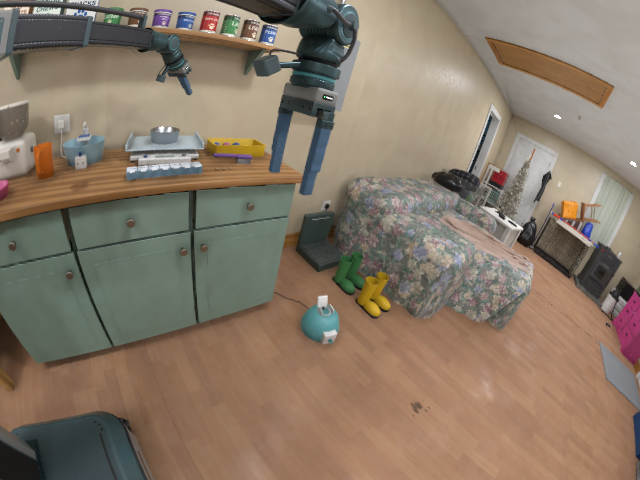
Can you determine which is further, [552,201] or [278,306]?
[552,201]

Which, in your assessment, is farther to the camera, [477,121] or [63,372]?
[477,121]

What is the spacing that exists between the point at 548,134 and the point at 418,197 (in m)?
4.936

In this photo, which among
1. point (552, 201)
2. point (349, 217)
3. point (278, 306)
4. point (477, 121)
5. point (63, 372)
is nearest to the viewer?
point (63, 372)

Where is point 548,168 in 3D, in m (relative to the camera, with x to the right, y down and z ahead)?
(4.999, -1.564, 4.031)

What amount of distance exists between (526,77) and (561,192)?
3.278 m

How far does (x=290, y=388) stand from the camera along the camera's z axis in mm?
1101

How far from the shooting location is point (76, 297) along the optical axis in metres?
0.672

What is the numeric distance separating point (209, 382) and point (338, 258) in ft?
4.348

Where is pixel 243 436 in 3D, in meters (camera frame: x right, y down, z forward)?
(-0.316, 0.812, 0.836)

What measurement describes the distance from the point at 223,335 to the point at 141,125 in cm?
114.4

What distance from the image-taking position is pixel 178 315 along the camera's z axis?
1.069m

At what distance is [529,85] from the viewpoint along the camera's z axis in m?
2.338

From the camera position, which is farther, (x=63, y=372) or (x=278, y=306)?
(x=278, y=306)

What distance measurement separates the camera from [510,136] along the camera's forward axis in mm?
4560

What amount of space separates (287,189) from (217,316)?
74.5cm

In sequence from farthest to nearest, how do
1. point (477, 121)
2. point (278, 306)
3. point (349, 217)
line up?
1. point (477, 121)
2. point (349, 217)
3. point (278, 306)

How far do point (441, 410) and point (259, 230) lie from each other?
1353 mm

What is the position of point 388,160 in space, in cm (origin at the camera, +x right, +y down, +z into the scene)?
(65.5, -76.1, 236.8)

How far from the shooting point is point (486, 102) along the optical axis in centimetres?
317.4

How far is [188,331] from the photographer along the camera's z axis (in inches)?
47.27

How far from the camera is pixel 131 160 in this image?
81.3 cm

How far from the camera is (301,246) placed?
6.732 feet
